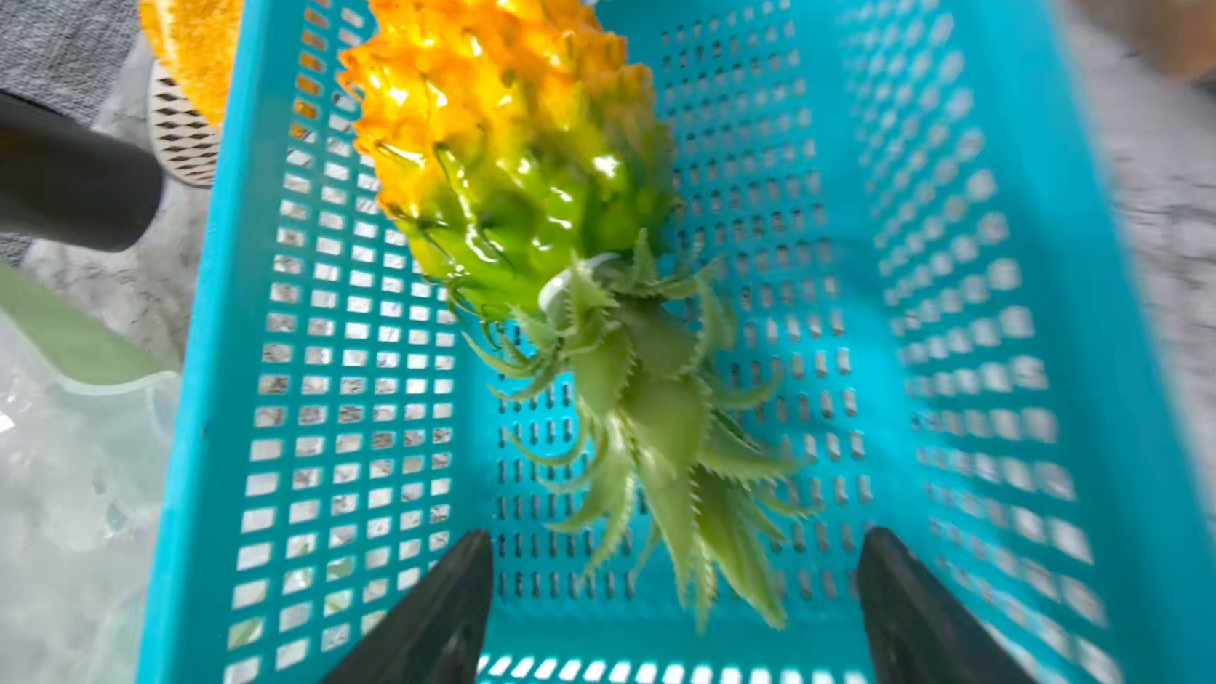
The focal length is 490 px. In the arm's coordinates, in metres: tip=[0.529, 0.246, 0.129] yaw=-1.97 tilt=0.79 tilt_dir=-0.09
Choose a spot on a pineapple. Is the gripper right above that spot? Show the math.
Pineapple: at (513, 138)
Going straight down, the gripper lands at: (758, 496)
Offset right in the image ≈ -0.053 m
Offset up in the image ≈ 0.100 m
Image right, in the arm's axes = (cos(yaw), sin(yaw)) = (cos(-1.97), sin(-1.97)) = (-0.389, -0.921)
Image up, in the arm's axes = (-sin(yaw), cos(yaw)) = (0.921, -0.389)
Move = offset right × image right + offset up × image up = -0.053 × (-0.389, -0.921) + 0.100 × (0.921, -0.389) = (0.113, 0.010) m
New position = tip + move = (0.529, 0.246) + (0.113, 0.010) = (0.642, 0.256) m
Distance to move = √(0.113² + 0.010²) = 0.113 m
Lined up (within 0.02 m)? 0.113 ≥ 0.02, so no
